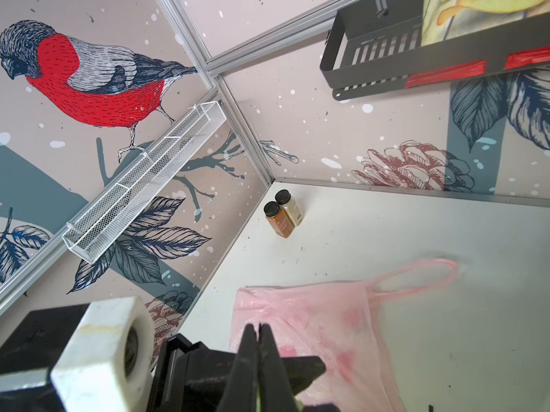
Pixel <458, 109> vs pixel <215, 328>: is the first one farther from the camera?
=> No
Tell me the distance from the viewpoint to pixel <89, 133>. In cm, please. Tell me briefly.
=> The camera is 47.4 cm from pixel <89, 133>.
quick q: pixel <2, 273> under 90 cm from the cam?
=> Yes
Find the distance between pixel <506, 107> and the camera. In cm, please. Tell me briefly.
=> Estimated at 45.1 cm.
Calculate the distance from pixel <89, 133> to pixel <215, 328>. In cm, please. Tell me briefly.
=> My estimate is 52.7 cm.
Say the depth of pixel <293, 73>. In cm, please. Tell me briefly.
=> Pixel <293, 73> sits about 58.4 cm away.
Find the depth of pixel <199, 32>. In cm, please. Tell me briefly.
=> About 59.4 cm.
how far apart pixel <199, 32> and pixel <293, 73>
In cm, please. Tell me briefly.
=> They're about 27.4 cm apart.
